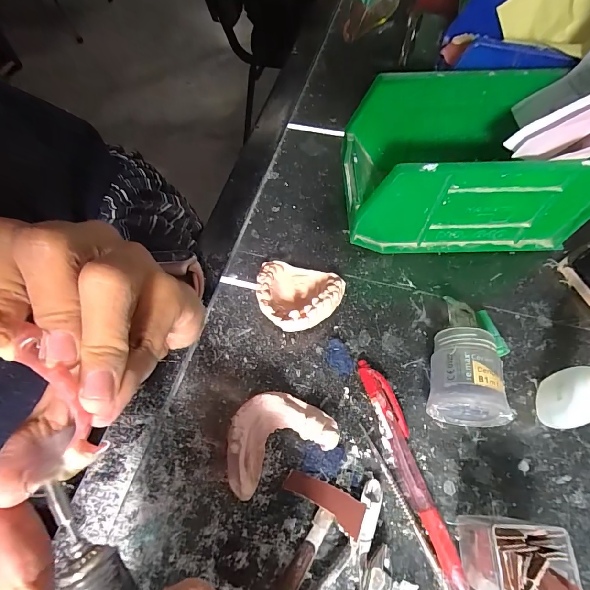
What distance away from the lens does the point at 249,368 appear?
0.25m

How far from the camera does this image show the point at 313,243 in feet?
0.99

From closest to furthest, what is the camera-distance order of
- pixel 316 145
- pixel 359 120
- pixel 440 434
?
pixel 440 434, pixel 359 120, pixel 316 145

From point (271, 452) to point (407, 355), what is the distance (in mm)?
114

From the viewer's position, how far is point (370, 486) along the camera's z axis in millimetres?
212

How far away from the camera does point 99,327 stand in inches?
4.72

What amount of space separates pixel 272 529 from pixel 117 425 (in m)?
0.12

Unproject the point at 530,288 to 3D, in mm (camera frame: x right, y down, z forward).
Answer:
(182, -5, 276)

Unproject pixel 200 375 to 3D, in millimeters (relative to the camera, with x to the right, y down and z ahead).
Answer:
(-66, 56, 250)

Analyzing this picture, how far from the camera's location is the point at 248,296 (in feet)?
0.91

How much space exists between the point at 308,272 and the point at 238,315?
0.06m

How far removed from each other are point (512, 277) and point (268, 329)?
0.637 ft

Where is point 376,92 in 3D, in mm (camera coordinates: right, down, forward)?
(59, -147, 259)

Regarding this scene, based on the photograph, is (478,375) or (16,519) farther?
(478,375)

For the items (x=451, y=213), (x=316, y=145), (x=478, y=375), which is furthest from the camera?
(x=316, y=145)

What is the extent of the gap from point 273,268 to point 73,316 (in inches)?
6.48

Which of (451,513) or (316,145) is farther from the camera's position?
(316,145)

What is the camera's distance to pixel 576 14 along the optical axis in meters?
0.29

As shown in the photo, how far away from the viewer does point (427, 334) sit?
0.26 meters

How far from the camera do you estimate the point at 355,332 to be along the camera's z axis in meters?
0.26

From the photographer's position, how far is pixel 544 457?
0.22 meters

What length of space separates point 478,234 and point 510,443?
0.15 m
